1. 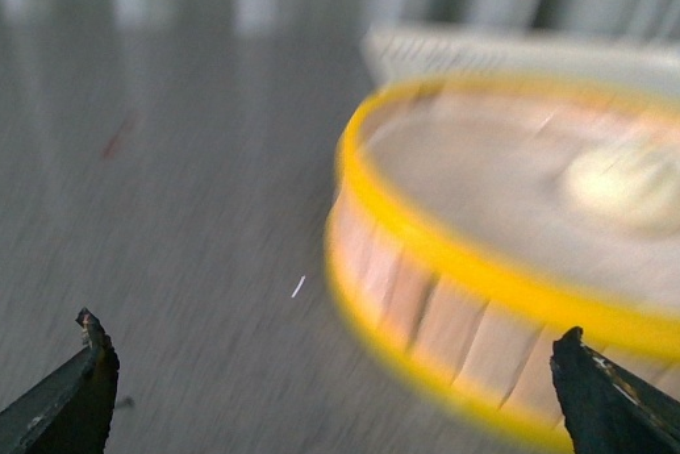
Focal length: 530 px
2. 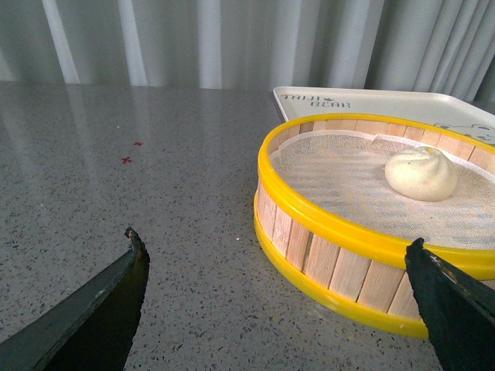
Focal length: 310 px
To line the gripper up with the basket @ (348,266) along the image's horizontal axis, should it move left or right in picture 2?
Right
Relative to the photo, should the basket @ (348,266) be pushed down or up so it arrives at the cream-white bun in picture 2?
Up
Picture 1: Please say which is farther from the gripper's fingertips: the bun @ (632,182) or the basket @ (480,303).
The bun
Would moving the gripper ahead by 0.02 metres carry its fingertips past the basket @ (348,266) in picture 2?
Nope
